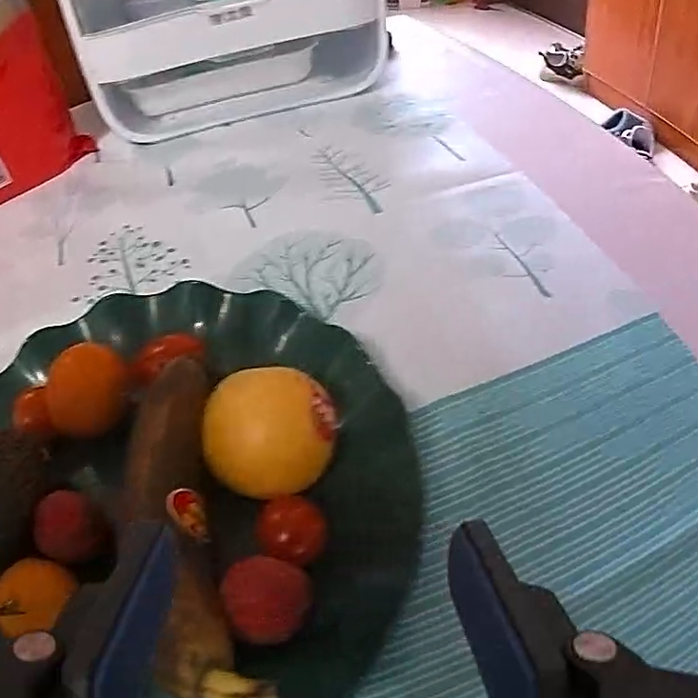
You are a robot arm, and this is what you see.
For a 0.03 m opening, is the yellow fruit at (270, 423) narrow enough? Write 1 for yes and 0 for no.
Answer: 0
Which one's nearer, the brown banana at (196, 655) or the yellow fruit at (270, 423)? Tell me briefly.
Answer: Pretty sure it's the brown banana.
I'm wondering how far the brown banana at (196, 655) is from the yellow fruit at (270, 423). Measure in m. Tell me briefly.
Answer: My estimate is 0.089 m.
